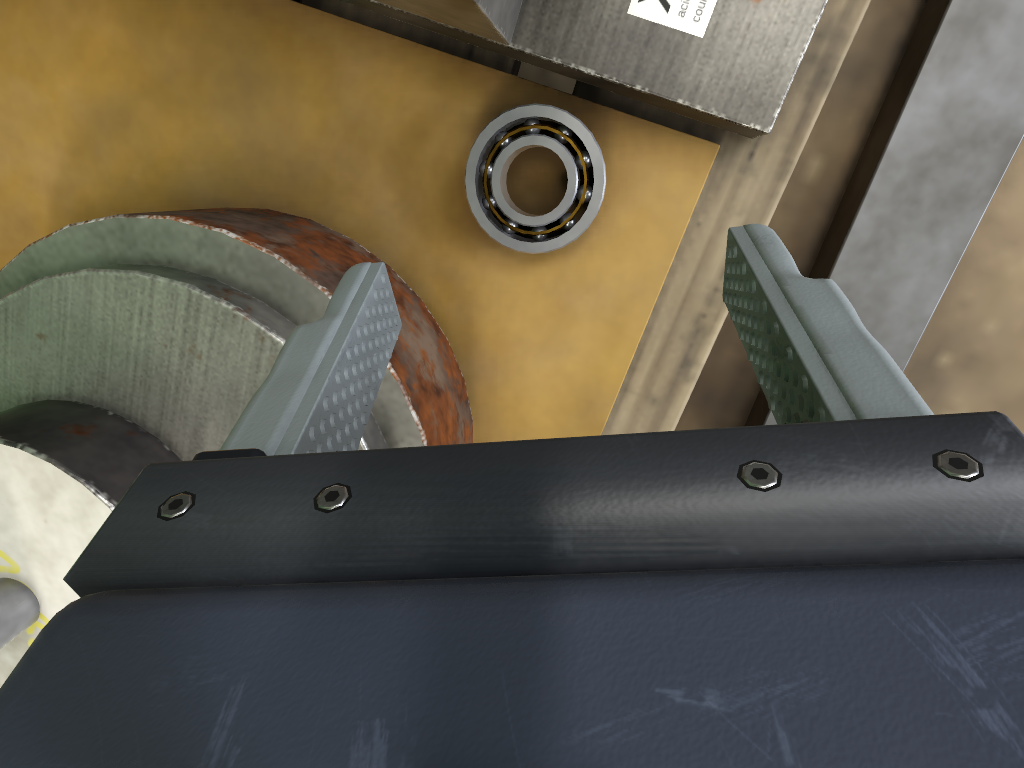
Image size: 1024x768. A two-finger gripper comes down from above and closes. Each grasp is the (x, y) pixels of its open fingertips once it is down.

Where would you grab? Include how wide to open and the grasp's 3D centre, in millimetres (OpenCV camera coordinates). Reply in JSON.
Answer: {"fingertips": [[533, 266], [540, 85]], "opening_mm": 90, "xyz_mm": [13, -107, 324]}

